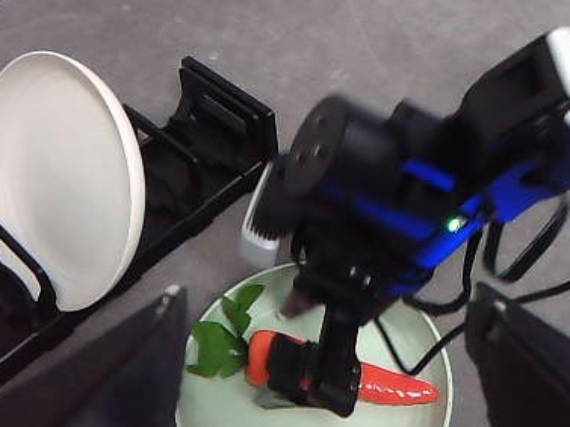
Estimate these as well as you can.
side-to-side offset of the carrot at (384, 386) from fingertips
Approximately 1.6 in right.
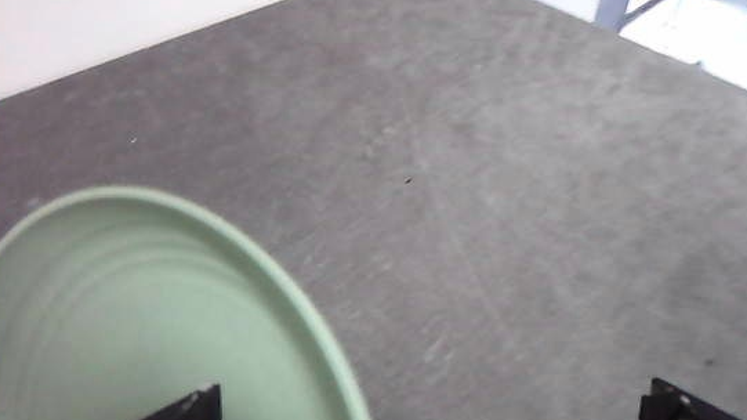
side-to-side offset of the green plate at (129, 301) from fingertips
Approximately 4.3 in left.
